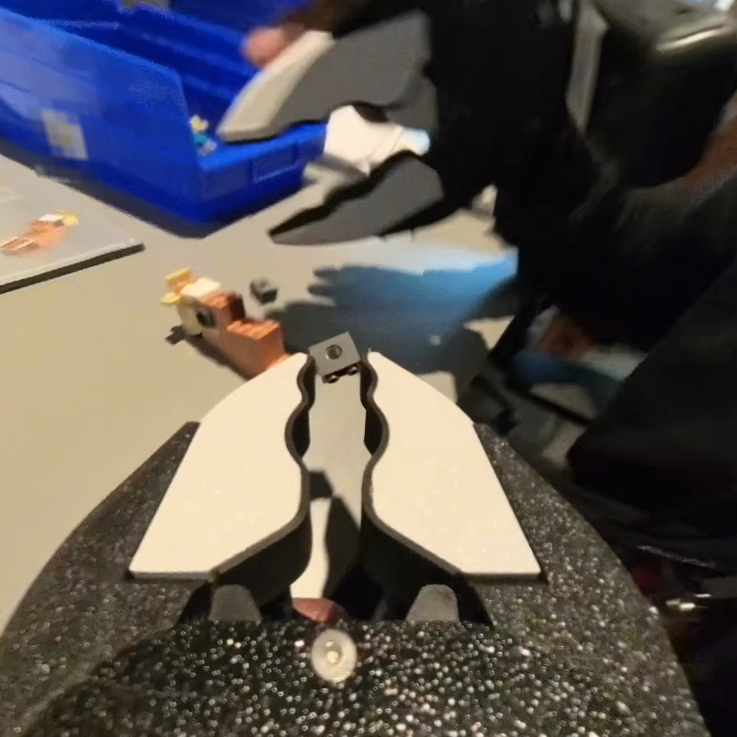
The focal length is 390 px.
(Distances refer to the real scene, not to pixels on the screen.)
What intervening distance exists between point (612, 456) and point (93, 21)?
65.6cm

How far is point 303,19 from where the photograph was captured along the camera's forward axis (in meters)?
0.171

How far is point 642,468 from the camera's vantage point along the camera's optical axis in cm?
23.4

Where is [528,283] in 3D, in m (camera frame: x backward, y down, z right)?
(-0.356, -0.071, 0.136)

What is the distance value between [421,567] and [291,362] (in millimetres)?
70

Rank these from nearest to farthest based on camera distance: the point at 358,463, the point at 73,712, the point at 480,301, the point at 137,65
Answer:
the point at 73,712, the point at 358,463, the point at 137,65, the point at 480,301

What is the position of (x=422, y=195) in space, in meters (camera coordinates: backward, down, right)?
(-0.209, -0.088, 0.026)

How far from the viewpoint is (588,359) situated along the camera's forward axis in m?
1.679

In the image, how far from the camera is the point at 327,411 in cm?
21.7

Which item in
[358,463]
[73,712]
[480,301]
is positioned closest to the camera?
[73,712]

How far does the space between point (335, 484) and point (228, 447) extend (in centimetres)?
10.9

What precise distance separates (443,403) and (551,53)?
177 mm

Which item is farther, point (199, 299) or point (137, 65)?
point (137, 65)

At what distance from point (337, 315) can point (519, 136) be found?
0.480ft

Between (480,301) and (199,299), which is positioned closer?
(199,299)

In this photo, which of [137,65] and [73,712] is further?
[137,65]

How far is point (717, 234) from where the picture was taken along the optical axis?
0.291 metres

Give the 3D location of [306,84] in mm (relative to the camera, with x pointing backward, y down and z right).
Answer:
(-162, -113, -27)

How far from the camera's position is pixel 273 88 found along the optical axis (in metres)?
0.162

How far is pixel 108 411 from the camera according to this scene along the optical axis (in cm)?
17.9

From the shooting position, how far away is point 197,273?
0.916ft

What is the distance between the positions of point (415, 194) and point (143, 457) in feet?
0.608

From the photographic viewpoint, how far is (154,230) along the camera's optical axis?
30.6cm
